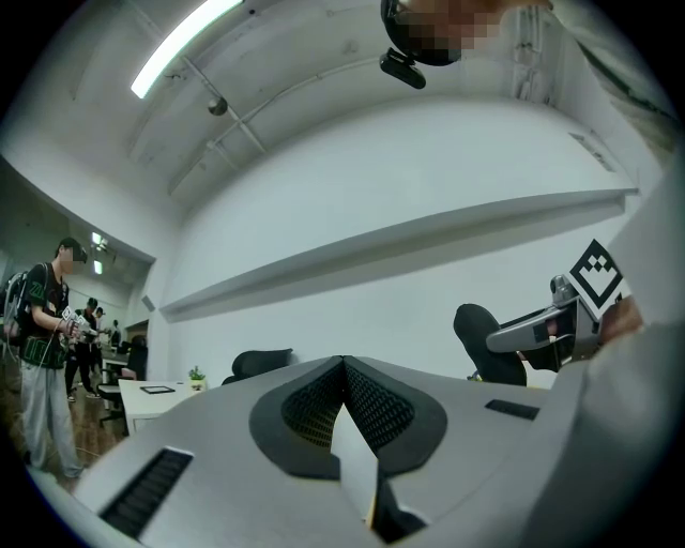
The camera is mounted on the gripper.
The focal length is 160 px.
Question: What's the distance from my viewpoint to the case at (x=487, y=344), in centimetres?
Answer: 15.0 centimetres

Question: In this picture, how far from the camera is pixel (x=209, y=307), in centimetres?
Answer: 110.5 centimetres

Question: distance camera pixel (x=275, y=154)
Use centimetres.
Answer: 134.1 centimetres

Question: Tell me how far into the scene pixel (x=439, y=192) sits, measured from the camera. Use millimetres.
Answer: 606 millimetres

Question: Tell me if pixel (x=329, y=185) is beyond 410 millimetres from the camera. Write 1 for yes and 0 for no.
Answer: 1

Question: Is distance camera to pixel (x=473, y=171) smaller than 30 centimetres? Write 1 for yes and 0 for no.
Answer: 0

